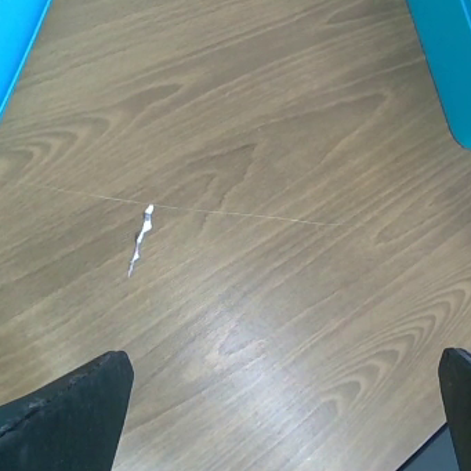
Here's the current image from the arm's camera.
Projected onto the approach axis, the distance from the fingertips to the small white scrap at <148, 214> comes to 17.8 cm.
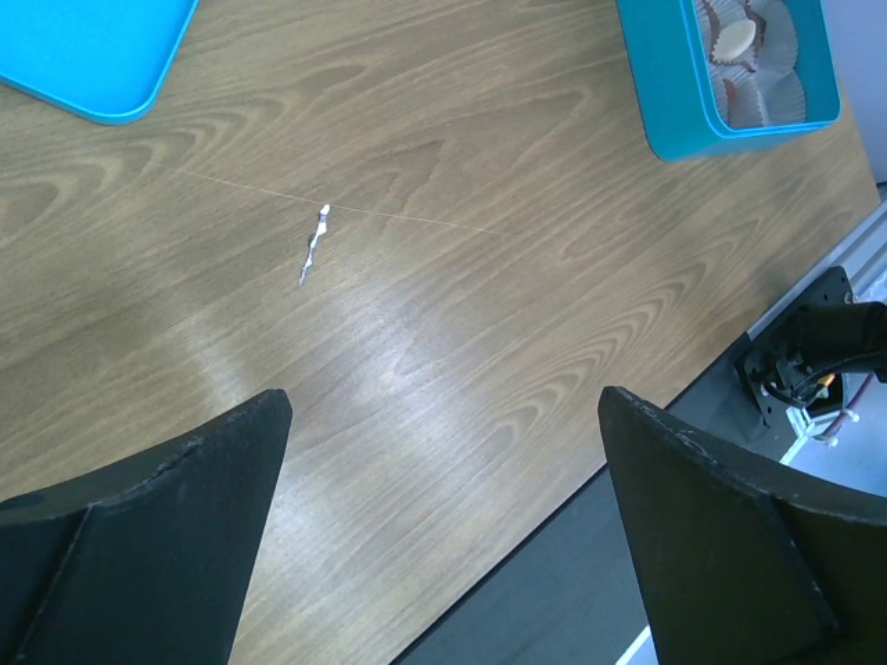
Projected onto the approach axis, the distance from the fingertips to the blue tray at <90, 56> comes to 17.9 cm.
